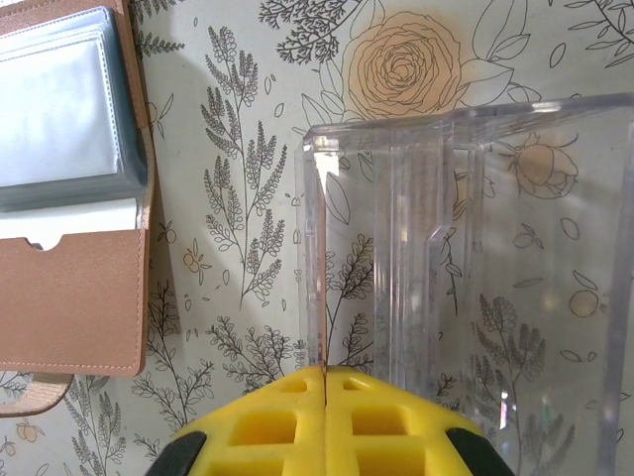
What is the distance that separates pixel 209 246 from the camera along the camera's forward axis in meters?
0.162

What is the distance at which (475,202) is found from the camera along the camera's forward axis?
0.434 ft

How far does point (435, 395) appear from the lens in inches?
5.65

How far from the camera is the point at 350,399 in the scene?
0.237 ft

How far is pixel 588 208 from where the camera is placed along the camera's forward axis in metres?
0.124

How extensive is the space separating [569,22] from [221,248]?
5.68 inches

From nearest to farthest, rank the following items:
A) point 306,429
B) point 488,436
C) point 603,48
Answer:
point 306,429 < point 603,48 < point 488,436

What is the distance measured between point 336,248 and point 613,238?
0.301ft

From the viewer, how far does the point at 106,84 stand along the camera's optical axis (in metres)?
0.148

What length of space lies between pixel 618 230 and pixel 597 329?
0.034 m

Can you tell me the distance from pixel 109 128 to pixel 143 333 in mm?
82

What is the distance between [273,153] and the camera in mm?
149

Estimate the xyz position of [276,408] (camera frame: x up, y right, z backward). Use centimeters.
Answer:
(-3.1, -0.8, -7.0)

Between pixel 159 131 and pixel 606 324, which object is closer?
pixel 606 324

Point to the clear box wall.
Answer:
(466, 248)

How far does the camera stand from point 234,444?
62 mm

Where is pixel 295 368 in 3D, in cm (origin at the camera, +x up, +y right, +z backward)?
(-5.4, -1.0, -16.0)

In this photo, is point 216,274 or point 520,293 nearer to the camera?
point 520,293
